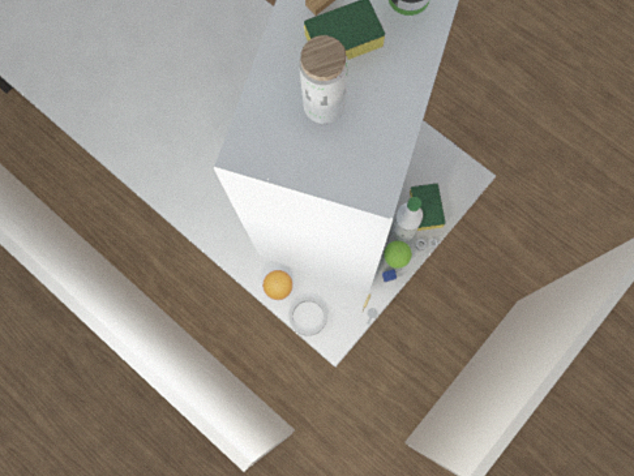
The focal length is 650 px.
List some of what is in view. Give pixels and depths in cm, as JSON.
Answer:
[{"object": "bottle", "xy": [407, 219], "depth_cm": 149.4}, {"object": "sponge", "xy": [350, 28], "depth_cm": 102.0}]

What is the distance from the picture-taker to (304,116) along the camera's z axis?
3.369 feet

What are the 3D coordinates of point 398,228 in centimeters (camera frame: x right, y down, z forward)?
(19.7, -2.2, 156.9)

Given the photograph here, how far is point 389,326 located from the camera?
7.851 ft

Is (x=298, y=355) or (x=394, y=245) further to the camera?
(x=298, y=355)

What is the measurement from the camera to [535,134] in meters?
2.562

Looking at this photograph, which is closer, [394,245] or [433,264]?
[394,245]

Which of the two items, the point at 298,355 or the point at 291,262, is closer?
the point at 291,262

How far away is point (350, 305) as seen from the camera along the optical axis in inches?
63.52

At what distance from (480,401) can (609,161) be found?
134.8 centimetres

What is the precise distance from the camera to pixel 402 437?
2296 millimetres

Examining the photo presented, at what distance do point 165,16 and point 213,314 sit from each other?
3.566ft

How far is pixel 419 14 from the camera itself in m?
1.066

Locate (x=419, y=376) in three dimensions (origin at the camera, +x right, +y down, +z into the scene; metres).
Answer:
(0.372, 0.502, 2.346)

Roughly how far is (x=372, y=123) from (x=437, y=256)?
1.500 m

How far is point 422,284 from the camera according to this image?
2.428m

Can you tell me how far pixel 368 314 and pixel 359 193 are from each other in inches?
26.19

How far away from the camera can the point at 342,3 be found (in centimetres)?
107.5
